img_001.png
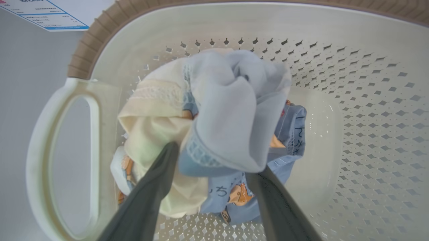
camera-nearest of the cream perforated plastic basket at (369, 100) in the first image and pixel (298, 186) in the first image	the cream perforated plastic basket at (369, 100) in the first image
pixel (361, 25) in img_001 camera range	107 millimeters
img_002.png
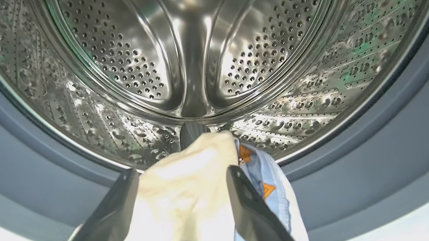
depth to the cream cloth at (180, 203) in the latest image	153 millimeters
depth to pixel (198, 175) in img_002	187 millimeters
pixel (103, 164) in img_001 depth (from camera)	116 millimeters
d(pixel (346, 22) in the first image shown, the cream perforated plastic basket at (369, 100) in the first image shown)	117 millimeters
